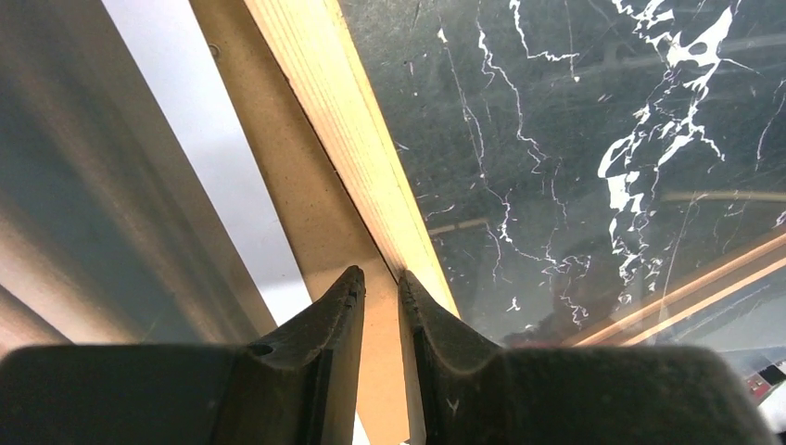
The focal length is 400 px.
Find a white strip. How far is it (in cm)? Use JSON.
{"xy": [157, 25], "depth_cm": 8.9}
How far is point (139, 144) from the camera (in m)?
0.103
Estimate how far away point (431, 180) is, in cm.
15.0
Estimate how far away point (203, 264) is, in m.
0.135
